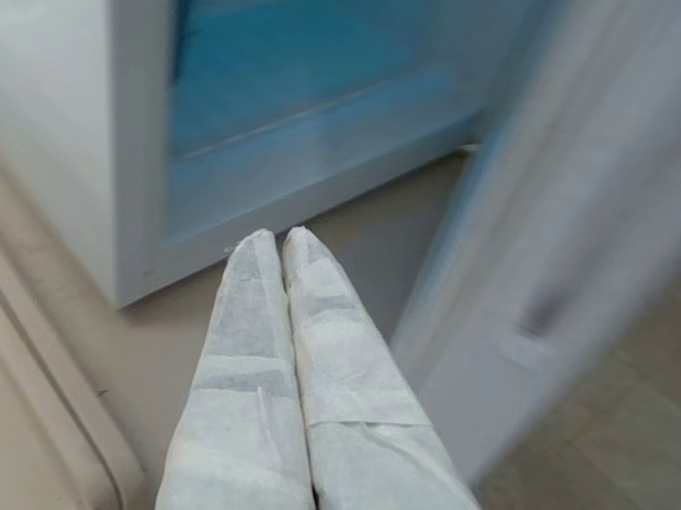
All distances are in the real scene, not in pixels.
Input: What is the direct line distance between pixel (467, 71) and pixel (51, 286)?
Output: 0.371 metres
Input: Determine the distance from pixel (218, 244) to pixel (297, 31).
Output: 0.259 metres
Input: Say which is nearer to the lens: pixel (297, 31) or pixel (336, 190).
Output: Pixel (336, 190)
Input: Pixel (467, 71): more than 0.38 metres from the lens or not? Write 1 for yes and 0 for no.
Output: 1
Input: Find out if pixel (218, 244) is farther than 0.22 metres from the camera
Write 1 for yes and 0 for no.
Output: 1
